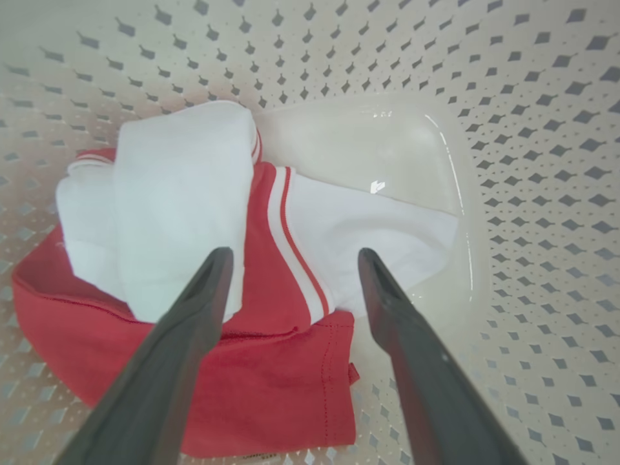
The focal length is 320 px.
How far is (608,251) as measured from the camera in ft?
0.483

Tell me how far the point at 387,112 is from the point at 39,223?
241 millimetres

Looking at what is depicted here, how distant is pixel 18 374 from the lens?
0.459 feet

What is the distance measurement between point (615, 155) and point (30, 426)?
303 millimetres

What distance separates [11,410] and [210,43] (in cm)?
20.0

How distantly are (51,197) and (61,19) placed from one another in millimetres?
101

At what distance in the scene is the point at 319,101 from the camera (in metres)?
0.233

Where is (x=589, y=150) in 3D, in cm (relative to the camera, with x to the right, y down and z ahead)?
(12.9, -3.8, 14.6)

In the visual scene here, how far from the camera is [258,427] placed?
0.175 m

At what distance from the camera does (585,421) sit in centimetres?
13.7

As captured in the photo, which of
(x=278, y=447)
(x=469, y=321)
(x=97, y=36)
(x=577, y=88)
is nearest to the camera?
(x=97, y=36)

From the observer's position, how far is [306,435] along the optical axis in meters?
0.178

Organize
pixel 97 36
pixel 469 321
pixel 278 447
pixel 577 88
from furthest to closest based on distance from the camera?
1. pixel 469 321
2. pixel 278 447
3. pixel 577 88
4. pixel 97 36

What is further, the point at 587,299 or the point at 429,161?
the point at 429,161

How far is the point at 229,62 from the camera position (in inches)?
6.47

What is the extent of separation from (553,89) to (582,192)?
0.051m

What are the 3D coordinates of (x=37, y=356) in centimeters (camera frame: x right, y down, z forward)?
(-14.7, 6.7, 15.3)

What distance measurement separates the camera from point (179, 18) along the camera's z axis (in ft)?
0.407

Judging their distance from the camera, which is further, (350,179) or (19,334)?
(350,179)

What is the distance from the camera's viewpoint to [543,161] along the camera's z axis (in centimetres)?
16.8

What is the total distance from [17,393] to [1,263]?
0.065 metres

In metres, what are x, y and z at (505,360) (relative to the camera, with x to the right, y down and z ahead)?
(0.115, 0.075, 0.183)

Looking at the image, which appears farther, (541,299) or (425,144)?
(425,144)
